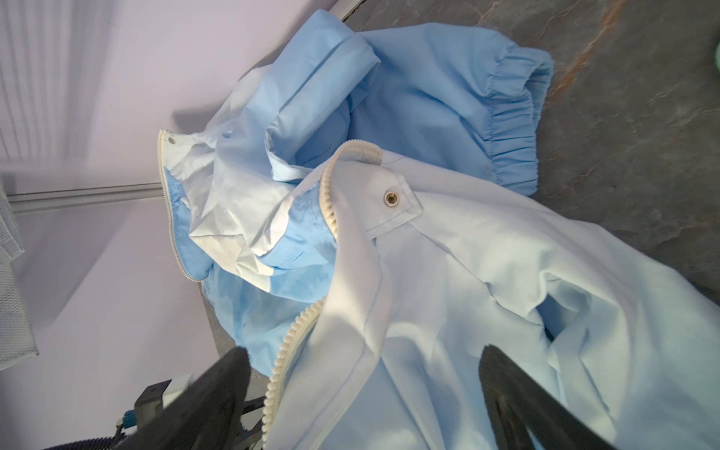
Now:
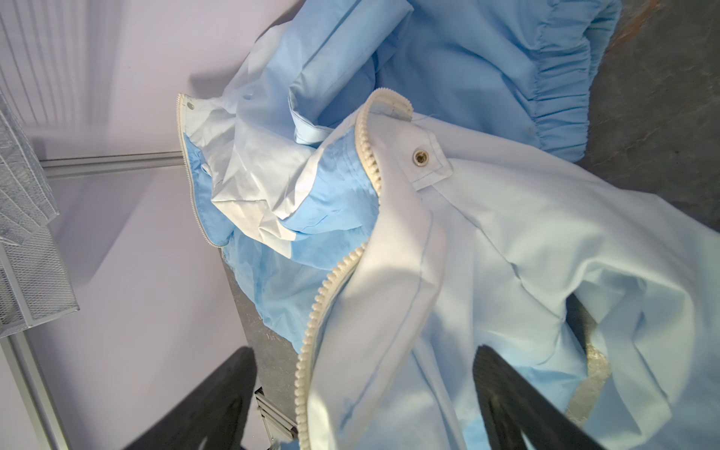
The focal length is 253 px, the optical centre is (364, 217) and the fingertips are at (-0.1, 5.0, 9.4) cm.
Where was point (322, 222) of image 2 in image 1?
[298, 258]
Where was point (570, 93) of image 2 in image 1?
[520, 135]
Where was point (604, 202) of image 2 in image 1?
[557, 233]
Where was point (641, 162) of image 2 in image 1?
[586, 195]
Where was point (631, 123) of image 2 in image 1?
[574, 161]
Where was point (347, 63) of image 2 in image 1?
[321, 107]
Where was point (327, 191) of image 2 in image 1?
[300, 233]
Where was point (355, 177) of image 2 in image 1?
[321, 230]
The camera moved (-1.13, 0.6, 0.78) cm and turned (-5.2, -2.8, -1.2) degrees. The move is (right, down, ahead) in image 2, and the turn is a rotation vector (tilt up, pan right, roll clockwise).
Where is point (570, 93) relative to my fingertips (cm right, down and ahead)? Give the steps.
Same point in image 1: (520, 135)
Lens distortion: small
With the camera's turn undone = (520, 135) rotated by (5.2, 2.8, 1.2) degrees = (546, 109)
Parallax in x = 546 − 570 = -24 px
Pixels from centre = 546 − 364 = 182 px
Depth = (focal length × move right − pixels from centre × move ahead) / parallax = (253 × (-1.13) − 182 × 0.78) / (-24) = (-285.89 − 141.96) / (-24) = -427.85 / (-24) = 17.8 cm
Right of the camera ≈ 14.6 cm
Down from the camera ≈ -8.2 cm
Offset = (right, down, depth) − fingertips = (14.6, -8.2, 17.8) − (-0.1, 5.0, 9.4) = (14.7, -13.2, 8.4) cm
Between the fingers? no
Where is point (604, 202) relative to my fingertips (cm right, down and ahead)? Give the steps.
Same point in image 1: (557, 233)
Lens distortion: small
With the camera's turn undone = (557, 233) rotated by (5.2, 2.8, 1.2) degrees = (577, 215)
Parallax in x = 577 − 604 = -27 px
Pixels from centre = 577 − 364 = 213 px
Depth = (focal length × move right − pixels from centre × move ahead) / parallax = (253 × (-1.13) − 213 × 0.78) / (-27) = (-285.89 − 166.14) / (-27) = -452.03 / (-27) = 16.7 cm
Right of the camera = (x − centre x) × depth / focal length = (604 − 364) × 16.7 / 253 = 15.8 cm
Down from the camera = (y − centre y) × depth / focal length = (202 − 217) × 16.7 / 253 = -1.0 cm
Offset = (right, down, depth) − fingertips = (15.8, -1.0, 16.7) − (-0.1, 5.0, 9.4) = (15.9, -6.0, 7.3) cm
Between the fingers? no
